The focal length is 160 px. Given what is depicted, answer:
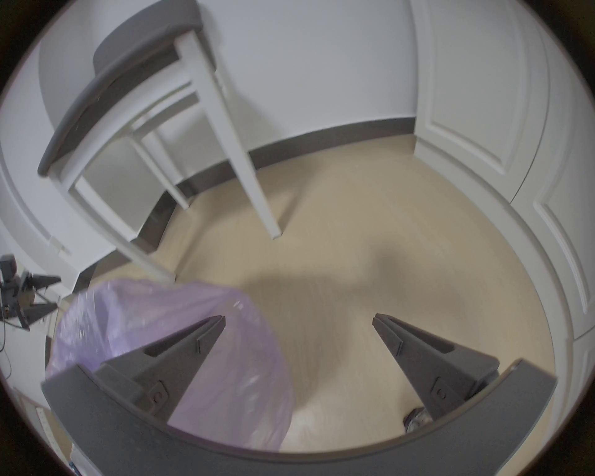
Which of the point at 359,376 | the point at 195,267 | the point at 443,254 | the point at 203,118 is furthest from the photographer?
the point at 203,118

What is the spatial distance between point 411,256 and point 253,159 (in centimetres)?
64.3

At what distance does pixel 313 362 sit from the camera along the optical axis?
221mm

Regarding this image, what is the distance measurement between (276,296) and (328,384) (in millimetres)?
181

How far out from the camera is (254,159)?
61.2 cm

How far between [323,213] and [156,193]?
70.2 centimetres

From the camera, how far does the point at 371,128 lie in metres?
0.607

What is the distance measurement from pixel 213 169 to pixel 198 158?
0.078 m

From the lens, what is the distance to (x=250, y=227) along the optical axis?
0.440m

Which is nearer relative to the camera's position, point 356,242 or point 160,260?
point 356,242

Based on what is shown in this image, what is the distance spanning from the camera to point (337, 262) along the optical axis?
0.321 m

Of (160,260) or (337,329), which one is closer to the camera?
(337,329)

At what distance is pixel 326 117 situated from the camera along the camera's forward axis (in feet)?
1.798

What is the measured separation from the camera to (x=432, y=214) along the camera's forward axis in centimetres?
33.5

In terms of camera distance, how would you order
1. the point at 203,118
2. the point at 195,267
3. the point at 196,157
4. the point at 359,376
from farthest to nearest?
1. the point at 196,157
2. the point at 203,118
3. the point at 195,267
4. the point at 359,376

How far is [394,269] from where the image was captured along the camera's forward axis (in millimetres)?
283

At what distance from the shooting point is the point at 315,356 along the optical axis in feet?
0.739

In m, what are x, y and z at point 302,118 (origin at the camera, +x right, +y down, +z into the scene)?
(0.023, -0.465, 0.536)

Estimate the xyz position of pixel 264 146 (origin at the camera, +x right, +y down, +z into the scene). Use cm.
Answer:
(-13.1, -36.9, 58.6)

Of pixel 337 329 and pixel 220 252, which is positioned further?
pixel 220 252

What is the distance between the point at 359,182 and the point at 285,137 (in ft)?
1.147

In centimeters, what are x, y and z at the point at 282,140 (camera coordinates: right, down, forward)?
(-5.7, -39.3, 58.3)

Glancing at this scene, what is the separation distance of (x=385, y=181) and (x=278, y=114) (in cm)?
45.0
